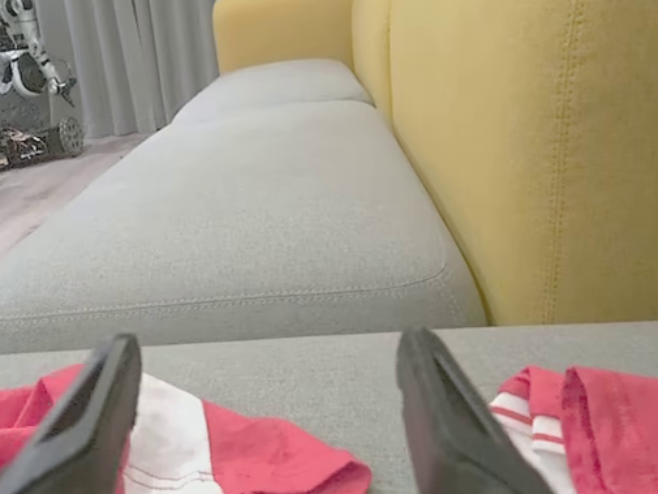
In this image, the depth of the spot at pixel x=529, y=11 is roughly 53 centimeters.
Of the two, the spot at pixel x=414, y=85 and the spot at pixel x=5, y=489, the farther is the spot at pixel x=414, y=85.
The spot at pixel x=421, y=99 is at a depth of 106 centimeters.
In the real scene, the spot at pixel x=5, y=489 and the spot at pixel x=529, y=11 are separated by 54 centimeters, point to point.
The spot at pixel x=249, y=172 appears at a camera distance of 89 centimeters.
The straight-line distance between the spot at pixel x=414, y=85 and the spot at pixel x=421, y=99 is 7 centimeters.
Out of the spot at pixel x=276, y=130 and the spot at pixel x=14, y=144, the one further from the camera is the spot at pixel x=14, y=144.
